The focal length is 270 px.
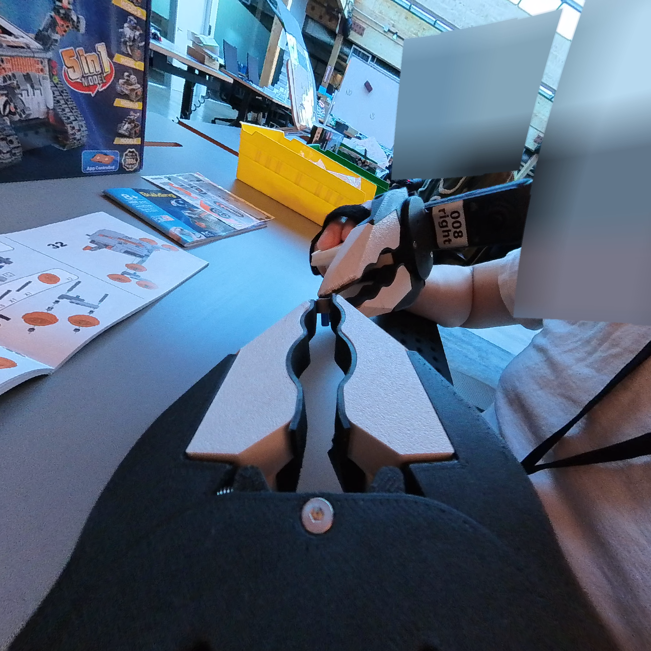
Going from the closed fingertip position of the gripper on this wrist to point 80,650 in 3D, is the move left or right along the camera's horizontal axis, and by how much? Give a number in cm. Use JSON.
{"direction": "left", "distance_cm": 3.3}

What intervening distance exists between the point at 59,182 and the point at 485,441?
45.9 cm

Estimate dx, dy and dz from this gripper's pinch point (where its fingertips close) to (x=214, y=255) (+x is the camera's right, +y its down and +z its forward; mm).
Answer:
(-136, -72, 184)

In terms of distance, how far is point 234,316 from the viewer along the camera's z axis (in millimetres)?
272

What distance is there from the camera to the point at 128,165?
389mm

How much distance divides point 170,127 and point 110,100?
41.6 cm

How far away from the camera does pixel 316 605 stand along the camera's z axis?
40mm

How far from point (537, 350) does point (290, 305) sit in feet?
0.906

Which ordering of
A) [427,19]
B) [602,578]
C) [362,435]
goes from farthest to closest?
[427,19] > [602,578] > [362,435]

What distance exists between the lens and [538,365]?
278 millimetres

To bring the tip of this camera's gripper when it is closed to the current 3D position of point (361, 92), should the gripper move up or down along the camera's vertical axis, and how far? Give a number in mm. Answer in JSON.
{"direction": "up", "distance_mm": 2760}

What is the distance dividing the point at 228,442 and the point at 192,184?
1.699 ft

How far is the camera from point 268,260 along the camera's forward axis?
385 mm

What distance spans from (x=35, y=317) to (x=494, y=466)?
26.0 cm

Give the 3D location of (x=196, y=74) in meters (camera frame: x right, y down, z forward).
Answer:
(-1.184, -2.308, 2.507)

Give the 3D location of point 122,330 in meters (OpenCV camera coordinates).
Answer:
(-0.155, 0.003, 0.208)

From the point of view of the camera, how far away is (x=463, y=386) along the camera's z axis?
0.545 meters

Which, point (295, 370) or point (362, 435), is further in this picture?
point (295, 370)

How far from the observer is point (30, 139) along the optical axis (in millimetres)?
271

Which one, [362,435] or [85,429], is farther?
[85,429]

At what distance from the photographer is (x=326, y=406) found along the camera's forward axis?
0.238 meters

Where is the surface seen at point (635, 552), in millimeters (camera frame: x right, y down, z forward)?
(190, 139, 167)

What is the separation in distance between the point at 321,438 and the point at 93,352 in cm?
17.2

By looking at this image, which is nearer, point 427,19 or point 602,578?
point 602,578

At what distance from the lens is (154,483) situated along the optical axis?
0.059 meters

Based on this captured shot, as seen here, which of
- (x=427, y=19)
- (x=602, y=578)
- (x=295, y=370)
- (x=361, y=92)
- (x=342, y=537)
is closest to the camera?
(x=342, y=537)

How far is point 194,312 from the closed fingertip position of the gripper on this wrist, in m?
0.156
